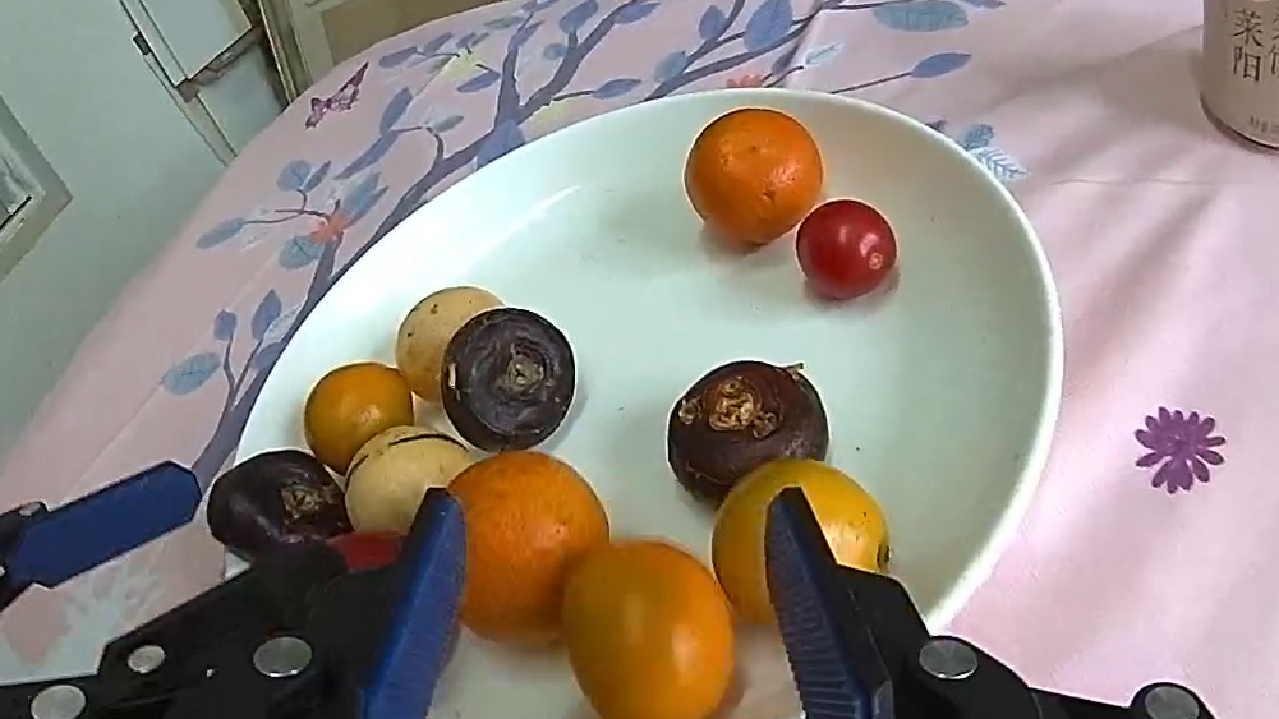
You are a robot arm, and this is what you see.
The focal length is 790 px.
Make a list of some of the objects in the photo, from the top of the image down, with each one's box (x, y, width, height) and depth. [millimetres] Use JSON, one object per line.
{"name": "orange tangerine", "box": [684, 107, 140, 138], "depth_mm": 245}
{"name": "red cherry tomato", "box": [796, 199, 101, 101], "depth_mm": 220}
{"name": "small beige potato", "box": [395, 286, 106, 116], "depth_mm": 245}
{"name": "dark brown water chestnut", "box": [441, 307, 135, 144], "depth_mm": 223}
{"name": "dark brown water chestnut", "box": [667, 360, 161, 143], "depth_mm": 189}
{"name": "small beige potato", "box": [344, 425, 131, 110], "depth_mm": 205}

